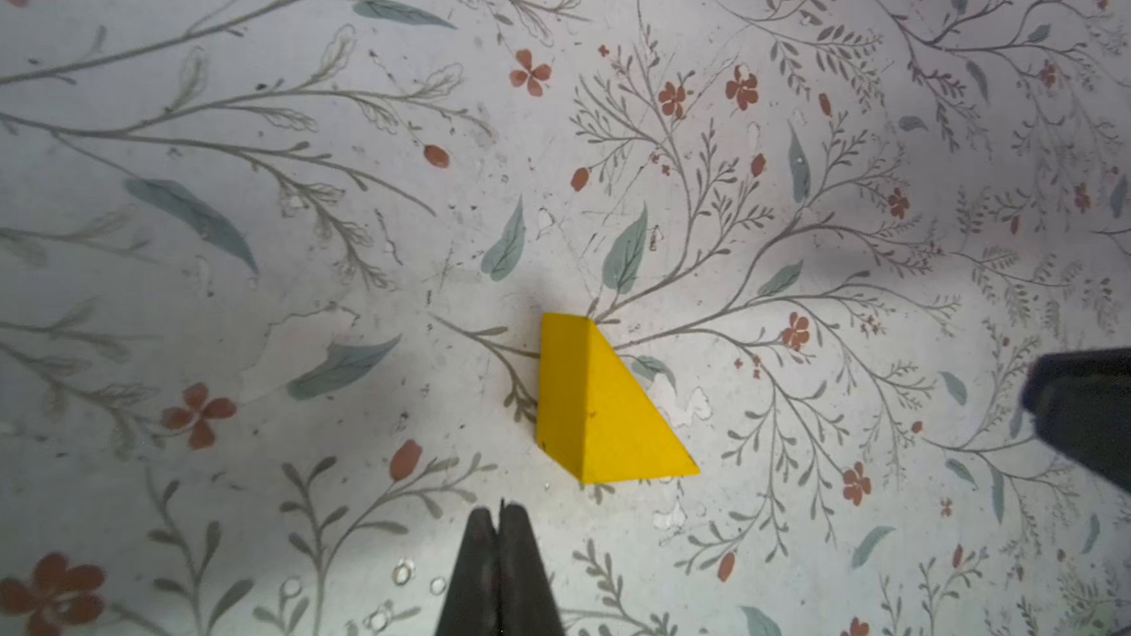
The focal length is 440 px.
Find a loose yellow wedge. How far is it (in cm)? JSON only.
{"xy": [603, 410], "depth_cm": 11.8}
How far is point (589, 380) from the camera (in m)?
0.117
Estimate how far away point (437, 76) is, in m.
0.134
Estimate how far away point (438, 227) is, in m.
0.134
